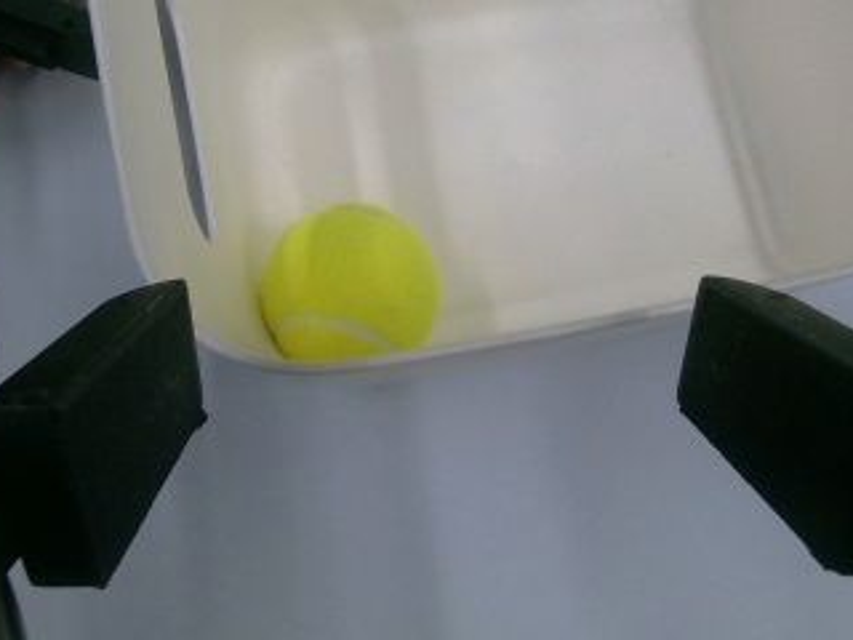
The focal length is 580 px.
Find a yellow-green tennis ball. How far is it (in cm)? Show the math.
Position in the image: (350, 276)
Endpoints: (262, 281), (438, 281)
Span in pixels = 438 - 262 = 176 px
Physical span: about 6.5 cm
Depth = focal length * physical span / span in pixels = 580 * 6.5 / 176 = 21.4 cm
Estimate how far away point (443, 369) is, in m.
0.257
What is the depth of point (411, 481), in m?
0.248
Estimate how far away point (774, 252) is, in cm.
26.8
